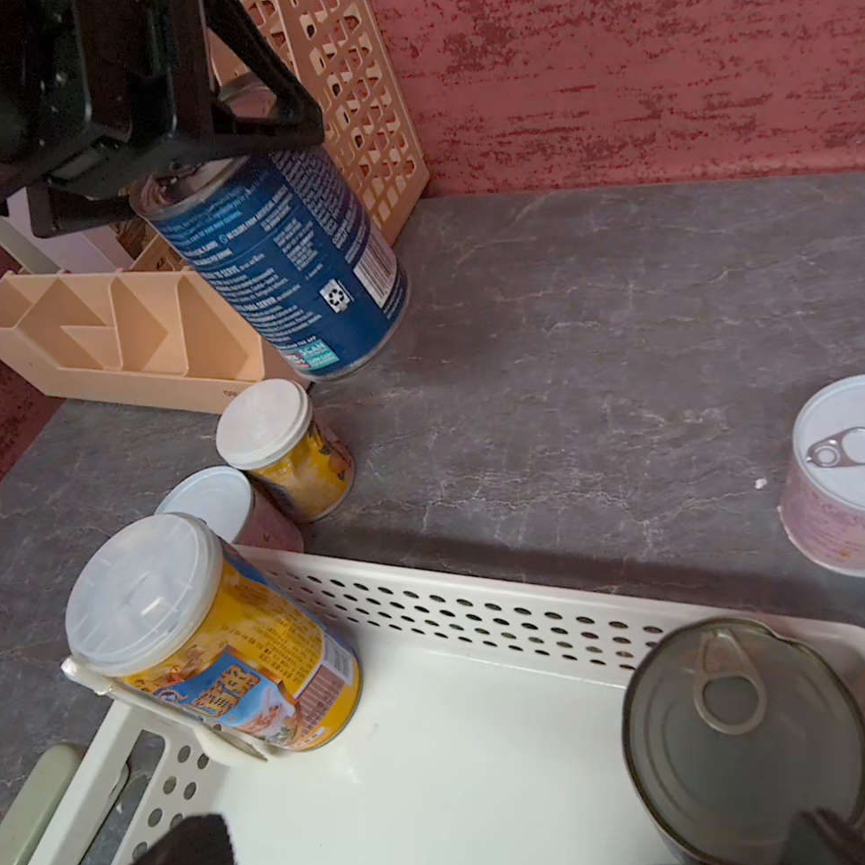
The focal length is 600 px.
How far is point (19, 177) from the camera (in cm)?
21.3
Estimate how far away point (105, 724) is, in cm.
29.2
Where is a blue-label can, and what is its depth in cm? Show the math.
Pixel: (268, 221)
Edge pixels: (227, 299), (344, 181)
Size in pixels = √((344 − 227)² + (299 − 181)²) = 166 px
Real size ≈ 7.7 cm
Distance = focal length × real size / size in pixels = 600 × 7.7 / 166 = 27.8 cm
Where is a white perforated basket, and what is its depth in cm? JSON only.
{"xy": [428, 840], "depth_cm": 30.1}
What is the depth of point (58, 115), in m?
0.194
